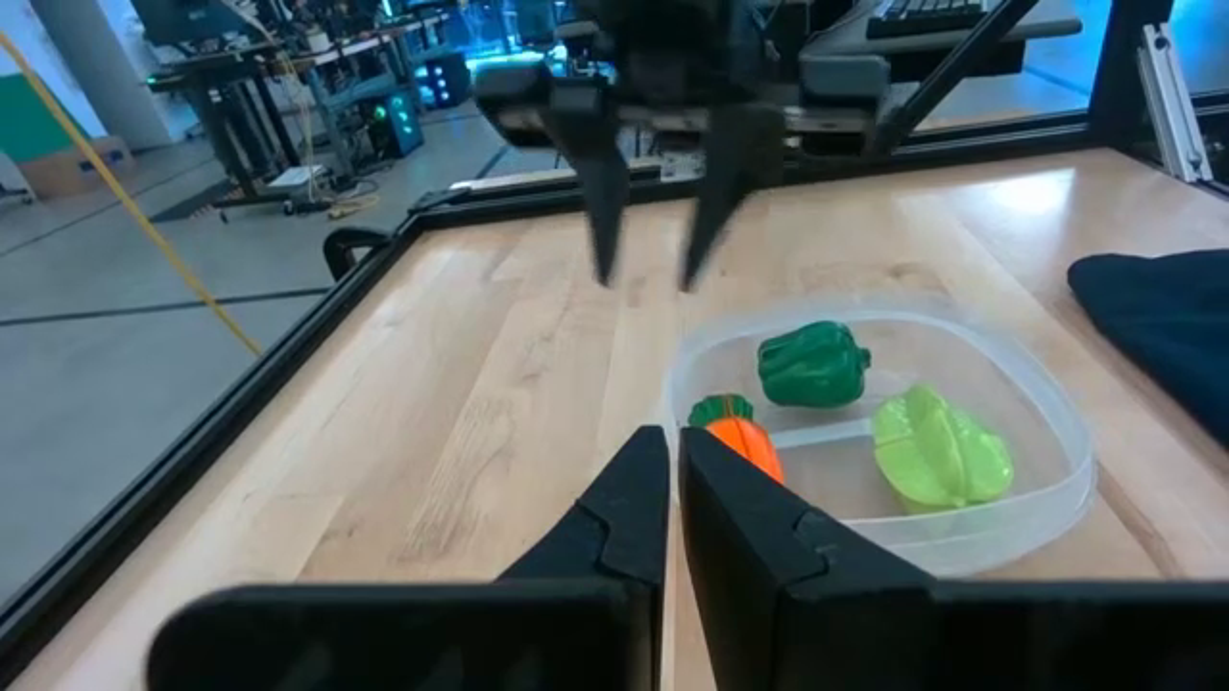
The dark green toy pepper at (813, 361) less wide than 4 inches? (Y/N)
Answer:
Y
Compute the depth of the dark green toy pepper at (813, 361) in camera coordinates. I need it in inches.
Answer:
13.0
